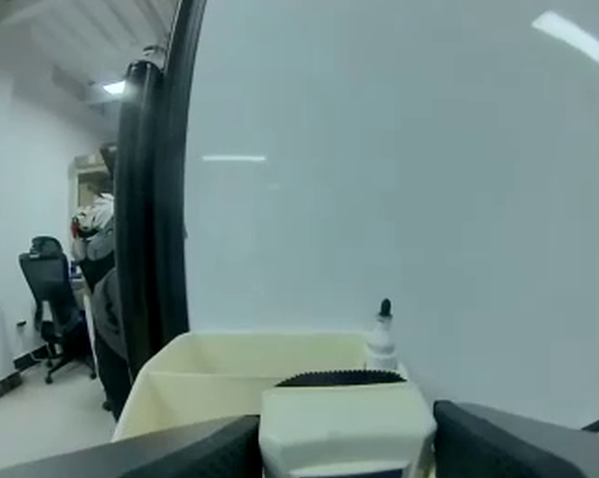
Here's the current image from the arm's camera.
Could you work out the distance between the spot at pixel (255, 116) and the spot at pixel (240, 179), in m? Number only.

0.109

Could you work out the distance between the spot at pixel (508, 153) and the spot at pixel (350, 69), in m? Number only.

0.323

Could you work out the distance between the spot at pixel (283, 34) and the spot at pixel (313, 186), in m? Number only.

0.283

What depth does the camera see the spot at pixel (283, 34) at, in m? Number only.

0.454

